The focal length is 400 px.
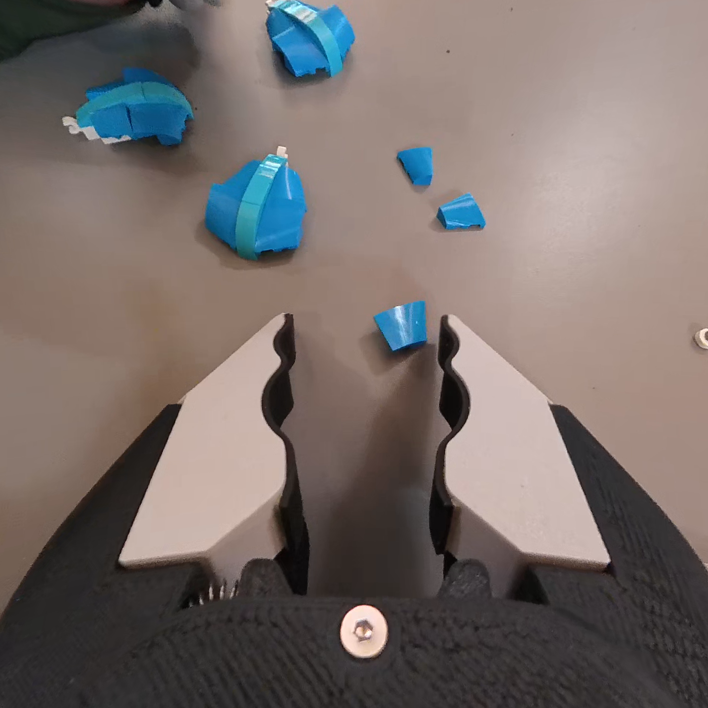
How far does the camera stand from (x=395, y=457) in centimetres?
14.5

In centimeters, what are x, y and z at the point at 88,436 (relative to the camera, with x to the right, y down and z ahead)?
(-9.4, 3.0, 14.7)

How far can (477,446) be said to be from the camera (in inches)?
3.18

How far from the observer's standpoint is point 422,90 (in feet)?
0.663

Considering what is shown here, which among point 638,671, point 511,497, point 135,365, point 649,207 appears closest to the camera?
point 638,671

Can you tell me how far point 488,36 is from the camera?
0.215 metres

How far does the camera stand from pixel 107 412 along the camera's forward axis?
0.492ft

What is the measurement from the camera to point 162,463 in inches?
3.14

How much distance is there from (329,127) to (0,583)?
218 millimetres

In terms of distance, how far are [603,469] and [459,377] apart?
37 millimetres

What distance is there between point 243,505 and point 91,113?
0.191 m

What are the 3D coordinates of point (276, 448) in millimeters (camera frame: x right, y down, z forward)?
(-15, 19, 82)

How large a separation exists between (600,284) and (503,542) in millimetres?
144

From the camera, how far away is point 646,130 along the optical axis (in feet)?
0.636

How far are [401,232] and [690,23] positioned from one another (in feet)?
0.720

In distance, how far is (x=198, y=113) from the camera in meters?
0.196

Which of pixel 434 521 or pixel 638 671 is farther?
pixel 434 521

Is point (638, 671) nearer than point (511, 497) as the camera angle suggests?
Yes

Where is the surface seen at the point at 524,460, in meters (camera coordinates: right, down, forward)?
(0.034, 0.021, 0.077)

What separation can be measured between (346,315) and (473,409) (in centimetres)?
8.3

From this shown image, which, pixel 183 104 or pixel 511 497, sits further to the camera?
pixel 183 104

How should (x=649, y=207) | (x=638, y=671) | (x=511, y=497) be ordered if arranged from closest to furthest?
(x=638, y=671)
(x=511, y=497)
(x=649, y=207)

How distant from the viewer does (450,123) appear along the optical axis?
0.640 feet
